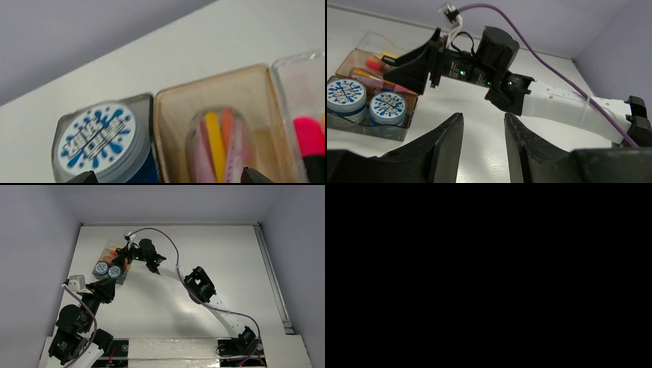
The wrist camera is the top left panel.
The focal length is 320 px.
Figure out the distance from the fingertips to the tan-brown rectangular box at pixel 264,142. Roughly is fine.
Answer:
About 12 centimeters.
